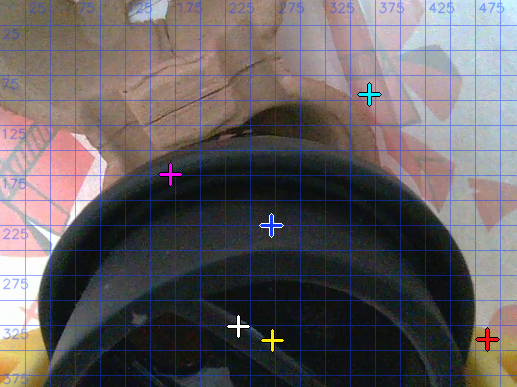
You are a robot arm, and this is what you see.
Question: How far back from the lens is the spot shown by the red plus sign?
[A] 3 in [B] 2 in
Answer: A

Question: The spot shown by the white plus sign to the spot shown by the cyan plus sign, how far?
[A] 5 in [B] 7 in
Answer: A

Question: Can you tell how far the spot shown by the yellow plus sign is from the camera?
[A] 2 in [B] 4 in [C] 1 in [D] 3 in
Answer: D

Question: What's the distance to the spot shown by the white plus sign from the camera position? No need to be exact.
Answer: 3 in

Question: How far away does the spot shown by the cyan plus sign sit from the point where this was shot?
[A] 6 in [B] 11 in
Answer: A

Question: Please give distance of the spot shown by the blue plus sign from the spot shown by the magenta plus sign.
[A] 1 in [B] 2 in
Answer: A

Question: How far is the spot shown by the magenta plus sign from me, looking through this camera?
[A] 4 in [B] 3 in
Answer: B

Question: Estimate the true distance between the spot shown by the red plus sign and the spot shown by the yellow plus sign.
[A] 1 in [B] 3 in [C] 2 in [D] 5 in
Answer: C

